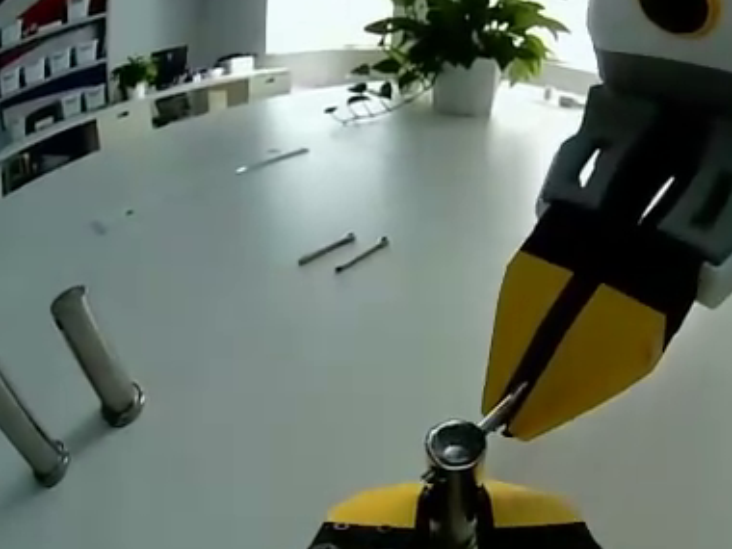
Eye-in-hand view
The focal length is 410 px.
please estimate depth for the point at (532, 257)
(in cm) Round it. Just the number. 11
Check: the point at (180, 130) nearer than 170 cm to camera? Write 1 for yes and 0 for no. 1
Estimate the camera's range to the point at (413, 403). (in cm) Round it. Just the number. 17
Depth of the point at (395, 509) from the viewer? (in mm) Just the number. 88
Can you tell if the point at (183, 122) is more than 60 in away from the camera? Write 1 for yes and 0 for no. 0
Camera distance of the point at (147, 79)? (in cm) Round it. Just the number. 264
